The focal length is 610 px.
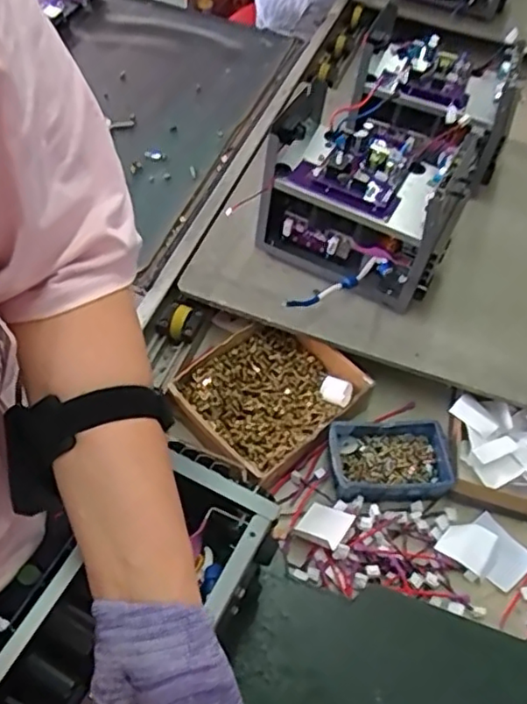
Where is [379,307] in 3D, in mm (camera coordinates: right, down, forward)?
(160, -60, 858)

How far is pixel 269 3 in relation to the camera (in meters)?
1.634

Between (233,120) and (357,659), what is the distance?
0.921 m

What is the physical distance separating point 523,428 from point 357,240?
0.334 meters

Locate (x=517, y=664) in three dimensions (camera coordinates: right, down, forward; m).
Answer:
(0.244, 0.300, 0.580)

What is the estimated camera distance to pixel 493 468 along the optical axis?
0.767 meters

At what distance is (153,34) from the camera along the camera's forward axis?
127.7 centimetres

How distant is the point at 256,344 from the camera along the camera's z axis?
0.857 meters

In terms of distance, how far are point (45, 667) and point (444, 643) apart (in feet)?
1.236

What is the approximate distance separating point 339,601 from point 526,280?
1.984ft

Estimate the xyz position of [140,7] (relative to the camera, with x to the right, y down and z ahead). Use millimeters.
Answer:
(-262, -727, 1339)

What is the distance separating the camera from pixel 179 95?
1.183 m

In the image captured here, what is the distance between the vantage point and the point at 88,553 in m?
0.343

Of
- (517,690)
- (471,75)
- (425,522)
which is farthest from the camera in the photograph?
(471,75)

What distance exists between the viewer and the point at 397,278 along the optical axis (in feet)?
2.795

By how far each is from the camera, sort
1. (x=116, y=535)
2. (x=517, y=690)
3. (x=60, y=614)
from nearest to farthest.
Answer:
1. (x=116, y=535)
2. (x=60, y=614)
3. (x=517, y=690)

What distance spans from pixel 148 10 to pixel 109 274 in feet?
3.858

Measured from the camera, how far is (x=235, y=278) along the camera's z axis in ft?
2.891

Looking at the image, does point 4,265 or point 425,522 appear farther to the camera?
point 425,522

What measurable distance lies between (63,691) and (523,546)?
1.851ft

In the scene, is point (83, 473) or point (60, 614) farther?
point (60, 614)

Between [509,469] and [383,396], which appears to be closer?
[509,469]

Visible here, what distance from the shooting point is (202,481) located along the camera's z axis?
48.8 centimetres
